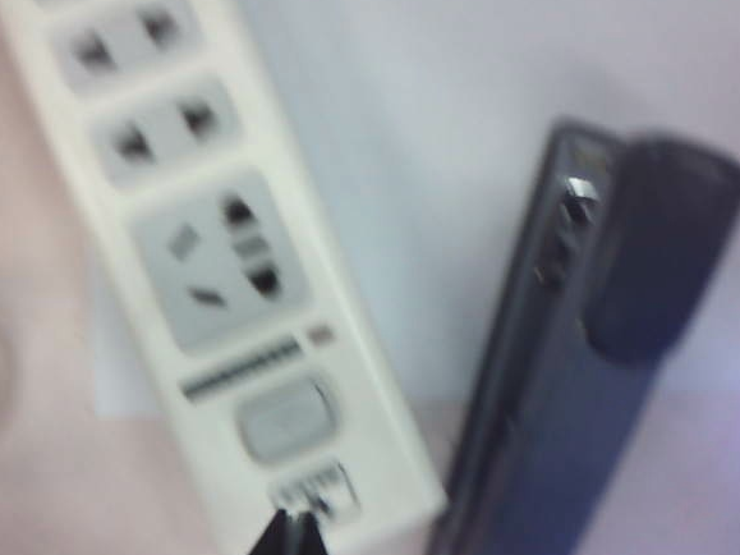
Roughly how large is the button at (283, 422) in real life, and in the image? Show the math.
Actual size ≈ 2.1 cm
Edges: (245, 439), (327, 405)
Size in the image = sqrt((327 - 245)^2 + (439 - 405)^2) = 89 px
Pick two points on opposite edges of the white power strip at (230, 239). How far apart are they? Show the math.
Actual size ≈ 5.2 cm
Edges: (115, 287), (318, 203)
Size in the image = sqrt((318 - 115)^2 + (287 - 203)^2) = 220 px
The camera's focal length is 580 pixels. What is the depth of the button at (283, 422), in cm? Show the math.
Distance = focal length * actual size / size in the image = 580 * 2.1 / 89 = 13.7 cm
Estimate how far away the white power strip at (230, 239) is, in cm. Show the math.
Distance = focal length * actual size / size in the image = 580 * 5.2 / 220 = 13.7 cm
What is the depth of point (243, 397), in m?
0.136
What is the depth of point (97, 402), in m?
0.172
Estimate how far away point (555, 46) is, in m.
0.176
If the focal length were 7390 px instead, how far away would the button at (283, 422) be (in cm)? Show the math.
Distance = focal length * actual size / size in the image = 7390 * 2.1 / 89 = 174.4 cm
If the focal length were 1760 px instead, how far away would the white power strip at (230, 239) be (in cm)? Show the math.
Distance = focal length * actual size / size in the image = 1760 * 5.2 / 220 = 41.6 cm
